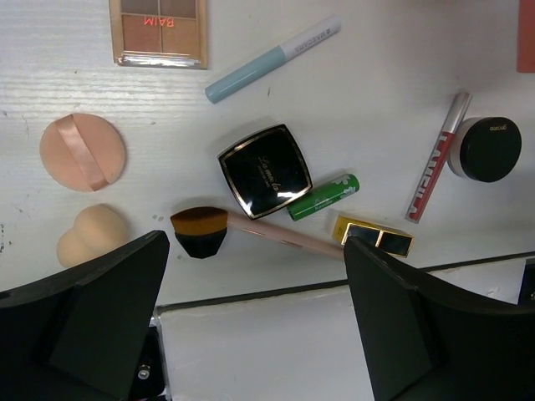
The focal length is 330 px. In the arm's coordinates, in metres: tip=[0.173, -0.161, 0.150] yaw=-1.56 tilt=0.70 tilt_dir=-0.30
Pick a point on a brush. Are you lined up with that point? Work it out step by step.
Brush: pixel (199, 227)
Spot straight below the gripper: (221, 187)
Error right in the image: about -0.021 m
Error up in the image: about -0.029 m
Image right, in the arm's axes = (cos(yaw), sin(yaw)) = (cos(-1.56), sin(-1.56)) = (0.011, -1.000)
Image up, in the arm's axes = (-sin(yaw), cos(yaw)) = (1.000, 0.011)
Move = error right * image right + error up * image up = -0.021 * (0.011, -1.000) + (-0.029) * (1.000, 0.011) = (-0.029, 0.021) m
Goal = tip + move = (0.173, -0.161) + (-0.029, 0.021) = (0.144, -0.140) m
Length of the move = sqrt((-0.029)^2 + 0.021^2) = 0.036 m
Lined up (within 0.02 m)? 0.036 >= 0.02, so no
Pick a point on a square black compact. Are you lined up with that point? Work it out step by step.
Square black compact: pixel (264, 169)
Spot straight below the gripper: (221, 187)
Error right in the image: about 0.033 m
Error up in the image: about 0.017 m
Image right, in the arm's axes = (cos(yaw), sin(yaw)) = (cos(-1.56), sin(-1.56)) = (0.011, -1.000)
Image up, in the arm's axes = (-sin(yaw), cos(yaw)) = (1.000, 0.011)
Move = error right * image right + error up * image up = 0.033 * (0.011, -1.000) + 0.017 * (1.000, 0.011) = (0.017, -0.033) m
Goal = tip + move = (0.173, -0.161) + (0.017, -0.033) = (0.190, -0.194) m
Length of the move = sqrt(0.017^2 + (-0.033)^2) = 0.037 m
Lined up (within 0.02 m)? 0.037 >= 0.02, so no
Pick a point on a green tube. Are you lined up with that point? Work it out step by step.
Green tube: pixel (343, 187)
Spot straight below the gripper: (221, 187)
Error right in the image: about 0.106 m
Error up in the image: about -0.001 m
Image right, in the arm's axes = (cos(yaw), sin(yaw)) = (cos(-1.56), sin(-1.56)) = (0.011, -1.000)
Image up, in the arm's axes = (-sin(yaw), cos(yaw)) = (1.000, 0.011)
Move = error right * image right + error up * image up = 0.106 * (0.011, -1.000) + (-0.001) * (1.000, 0.011) = (0.000, -0.106) m
Goal = tip + move = (0.173, -0.161) + (0.000, -0.106) = (0.173, -0.267) m
Length of the move = sqrt(0.000^2 + (-0.106)^2) = 0.106 m
Lined up (within 0.02 m)? 0.106 >= 0.02, so no
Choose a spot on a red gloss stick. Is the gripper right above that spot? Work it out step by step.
Red gloss stick: pixel (463, 98)
Spot straight below the gripper: (221, 187)
Error right in the image: about 0.230 m
Error up in the image: about 0.079 m
Image right, in the arm's axes = (cos(yaw), sin(yaw)) = (cos(-1.56), sin(-1.56)) = (0.011, -1.000)
Image up, in the arm's axes = (-sin(yaw), cos(yaw)) = (1.000, 0.011)
Move = error right * image right + error up * image up = 0.230 * (0.011, -1.000) + 0.079 * (1.000, 0.011) = (0.082, -0.229) m
Goal = tip + move = (0.173, -0.161) + (0.082, -0.229) = (0.255, -0.390) m
Length of the move = sqrt(0.082^2 + (-0.229)^2) = 0.243 m
Lined up (within 0.02 m)? 0.243 >= 0.02, so no
